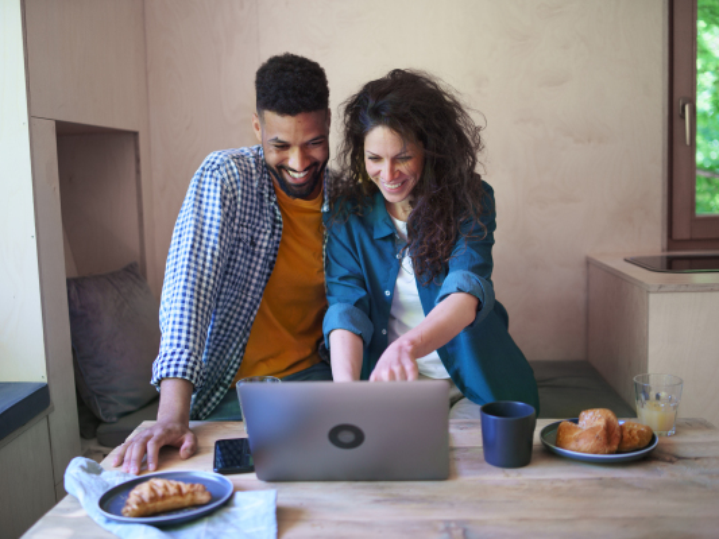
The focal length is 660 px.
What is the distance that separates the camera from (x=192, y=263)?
4.29 feet

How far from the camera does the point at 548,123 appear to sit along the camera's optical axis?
2248mm

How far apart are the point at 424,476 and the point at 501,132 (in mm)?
1588

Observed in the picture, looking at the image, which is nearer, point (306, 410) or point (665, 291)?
point (306, 410)

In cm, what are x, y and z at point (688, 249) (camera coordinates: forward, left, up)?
(233, -115, 7)

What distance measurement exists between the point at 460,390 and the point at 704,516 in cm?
71

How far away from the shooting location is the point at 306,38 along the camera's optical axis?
2259mm

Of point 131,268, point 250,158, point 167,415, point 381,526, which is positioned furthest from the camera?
point 131,268

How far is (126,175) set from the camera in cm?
226

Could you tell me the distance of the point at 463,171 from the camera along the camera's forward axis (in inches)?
55.9

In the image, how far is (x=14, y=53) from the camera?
161 cm

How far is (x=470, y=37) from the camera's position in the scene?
2227mm

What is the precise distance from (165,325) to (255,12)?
1419 millimetres

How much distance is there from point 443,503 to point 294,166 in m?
0.88

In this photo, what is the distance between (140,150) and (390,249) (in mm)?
1178

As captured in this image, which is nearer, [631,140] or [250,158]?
[250,158]

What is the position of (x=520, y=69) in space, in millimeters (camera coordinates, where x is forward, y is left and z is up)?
(2226, -536, 670)

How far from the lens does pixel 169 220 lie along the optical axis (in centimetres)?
237

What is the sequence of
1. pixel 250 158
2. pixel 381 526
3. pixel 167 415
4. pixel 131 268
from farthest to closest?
pixel 131 268 → pixel 250 158 → pixel 167 415 → pixel 381 526

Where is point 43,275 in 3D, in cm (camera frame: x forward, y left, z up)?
(169, 81, -2)

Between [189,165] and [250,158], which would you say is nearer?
[250,158]

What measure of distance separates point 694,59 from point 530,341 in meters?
1.10

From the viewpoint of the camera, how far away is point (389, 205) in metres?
1.53
